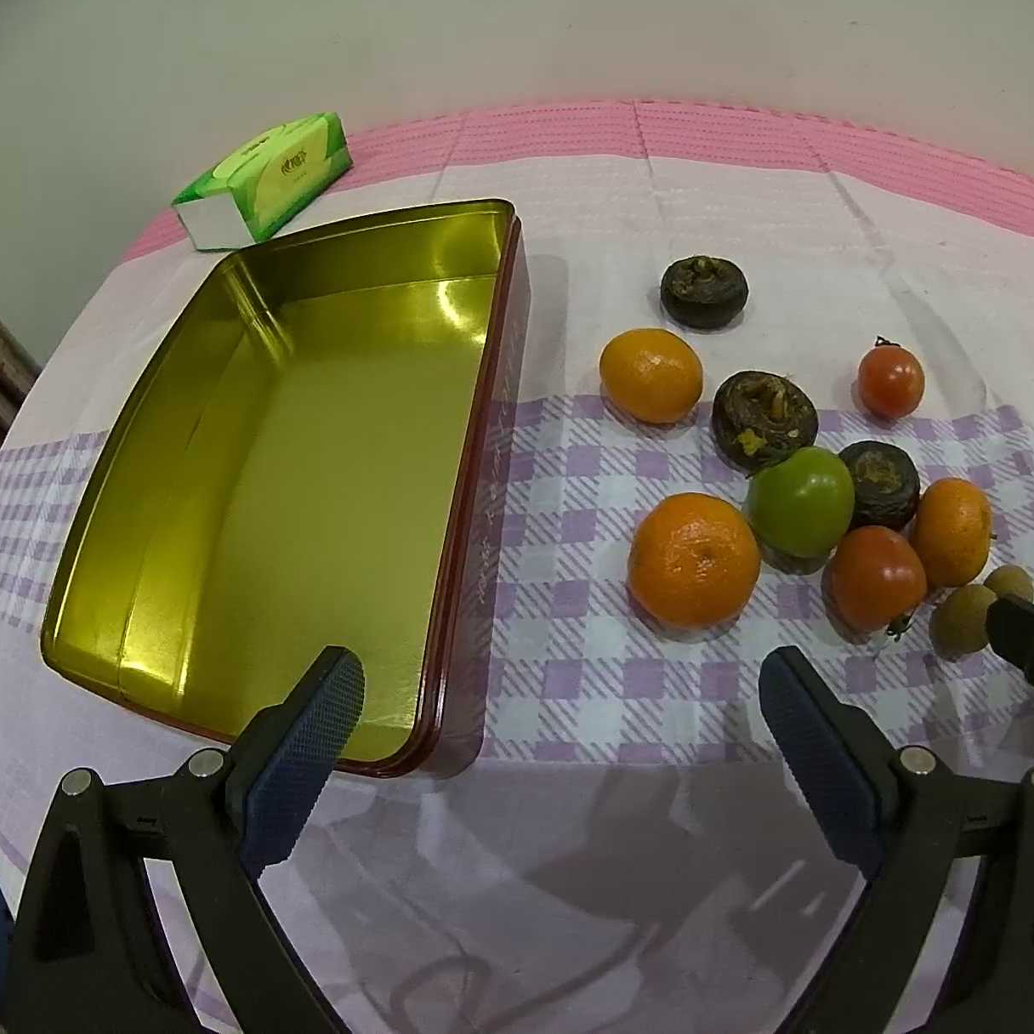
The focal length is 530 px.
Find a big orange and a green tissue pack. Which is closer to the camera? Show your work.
Big orange: at (695, 552), depth ≈ 14.3 cm
Green tissue pack: at (279, 172), depth ≈ 30.6 cm
Compare the depths: 14.3 < 30.6
Answer: big orange
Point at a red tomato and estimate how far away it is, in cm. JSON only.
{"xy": [889, 372], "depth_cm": 18.2}
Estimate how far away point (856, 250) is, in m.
0.258
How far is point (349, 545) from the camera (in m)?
0.189
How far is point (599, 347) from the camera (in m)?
0.228
